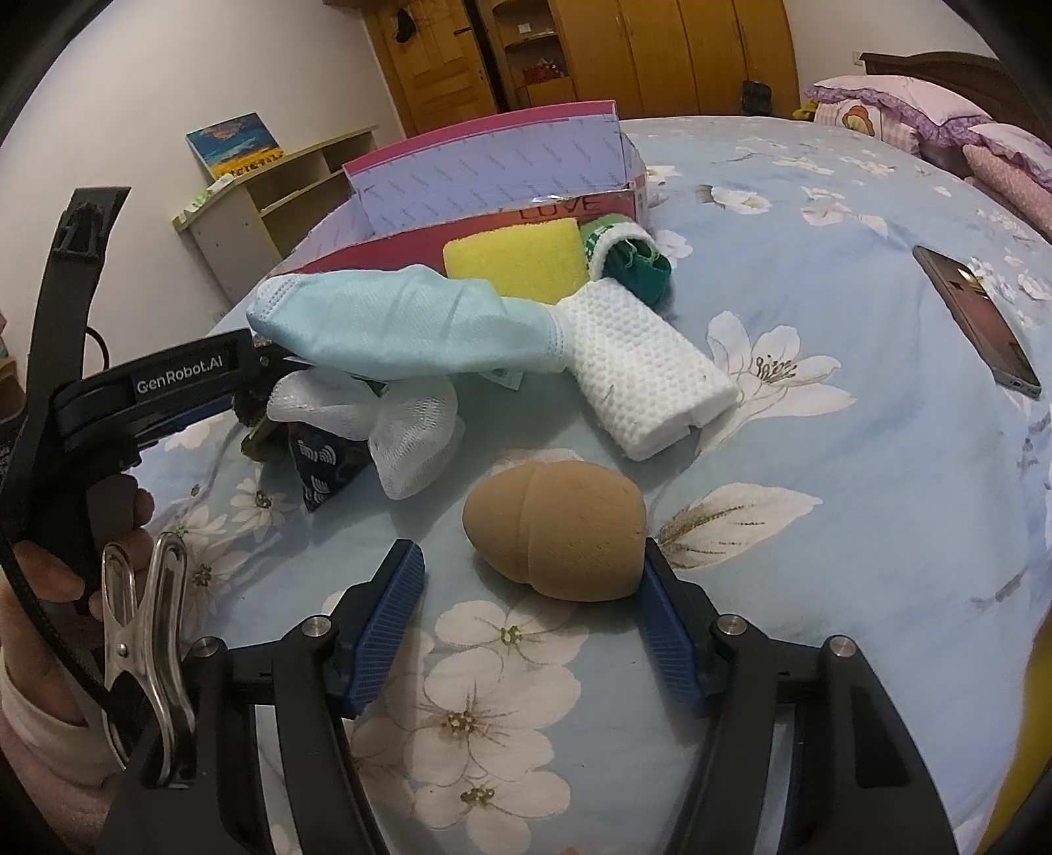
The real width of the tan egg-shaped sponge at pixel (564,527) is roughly 5.0 centimeters.
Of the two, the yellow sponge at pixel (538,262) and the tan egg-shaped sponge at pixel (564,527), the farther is the yellow sponge.
